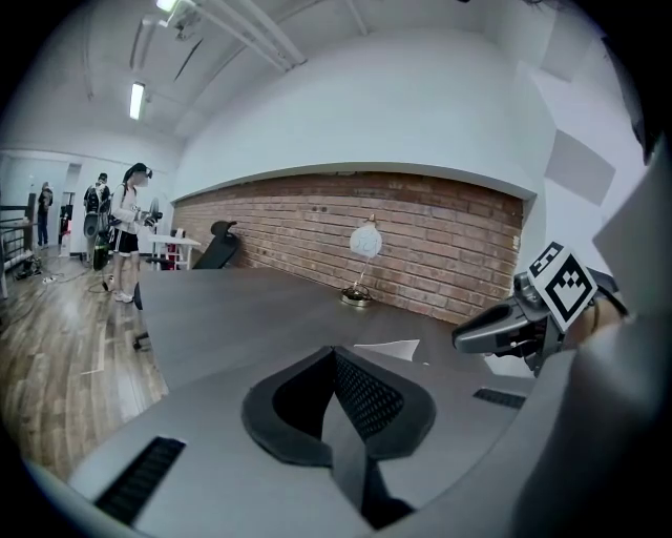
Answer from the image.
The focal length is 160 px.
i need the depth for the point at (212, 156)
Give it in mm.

roughly 1449 millimetres

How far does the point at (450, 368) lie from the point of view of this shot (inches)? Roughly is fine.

roughly 13 inches

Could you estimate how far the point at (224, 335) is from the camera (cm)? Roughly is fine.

roughly 29 centimetres

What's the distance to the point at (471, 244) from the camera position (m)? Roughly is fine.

roughly 0.60 metres

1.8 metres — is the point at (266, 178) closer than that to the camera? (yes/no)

yes

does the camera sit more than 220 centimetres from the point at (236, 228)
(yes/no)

no

